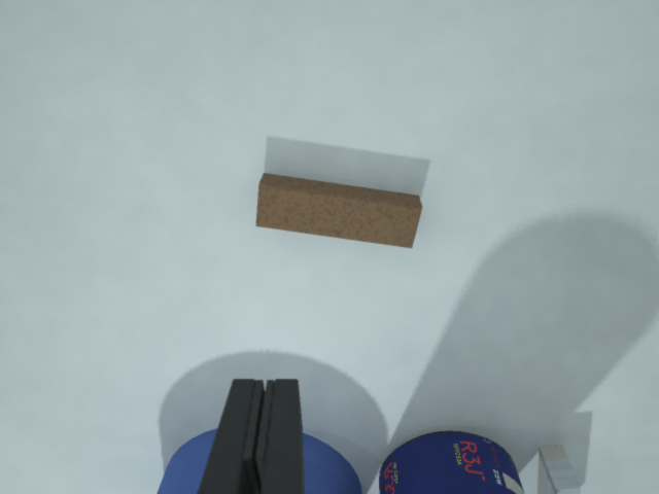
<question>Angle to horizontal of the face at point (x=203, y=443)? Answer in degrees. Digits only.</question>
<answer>90</answer>
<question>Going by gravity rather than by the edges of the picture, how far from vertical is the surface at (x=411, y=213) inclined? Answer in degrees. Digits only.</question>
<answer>89</answer>
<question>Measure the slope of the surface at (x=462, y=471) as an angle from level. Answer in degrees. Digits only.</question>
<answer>90</answer>
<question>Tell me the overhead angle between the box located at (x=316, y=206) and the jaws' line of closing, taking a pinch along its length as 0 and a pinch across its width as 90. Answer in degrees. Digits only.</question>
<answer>9</answer>
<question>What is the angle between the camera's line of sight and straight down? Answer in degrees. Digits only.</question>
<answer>29</answer>
